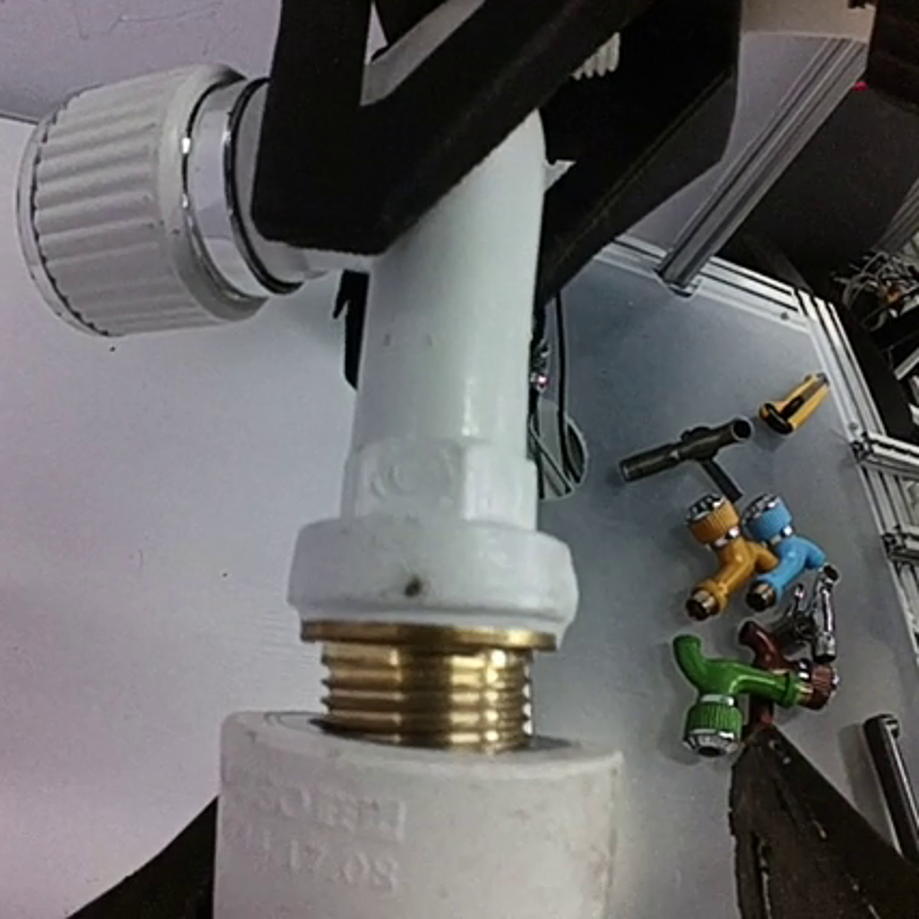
The left-right offset of the short white fitting at pixel (337, 827) with respect to the end effector is 18 millimeters to the left.
Relative to the gripper, the ribbed knob at pixel (108, 229) is on the left.
The end-effector-frame vertical offset from the gripper line to the ribbed knob at pixel (108, 229) comes out to 72 millimeters up.
